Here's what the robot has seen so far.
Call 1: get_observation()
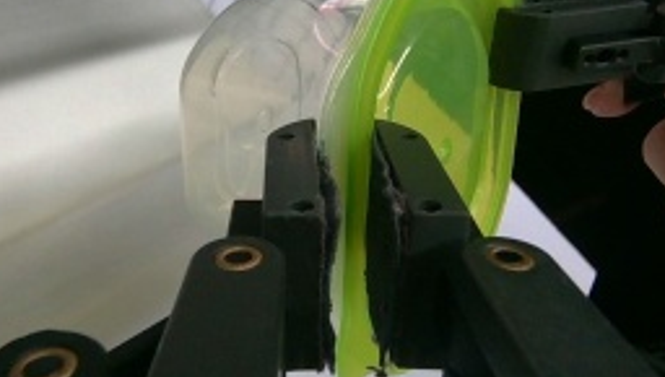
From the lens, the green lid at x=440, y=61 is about 15.9 centimetres away.
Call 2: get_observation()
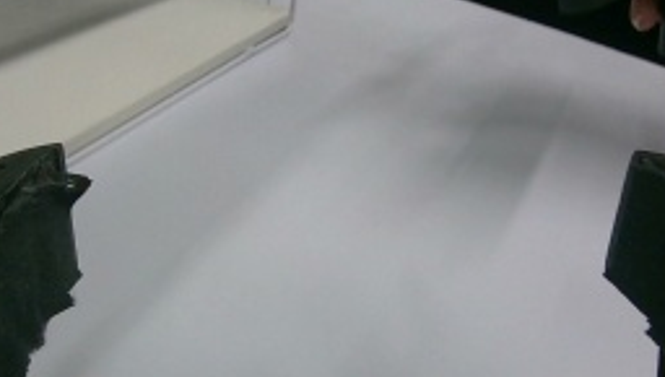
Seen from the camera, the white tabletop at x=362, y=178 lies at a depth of 29.5 centimetres.
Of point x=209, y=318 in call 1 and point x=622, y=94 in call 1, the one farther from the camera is point x=622, y=94 in call 1.
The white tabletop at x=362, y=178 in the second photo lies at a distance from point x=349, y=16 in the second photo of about 20.6 centimetres.
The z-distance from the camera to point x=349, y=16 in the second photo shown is 45.2 centimetres.
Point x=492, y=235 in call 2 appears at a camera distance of 27.9 centimetres.
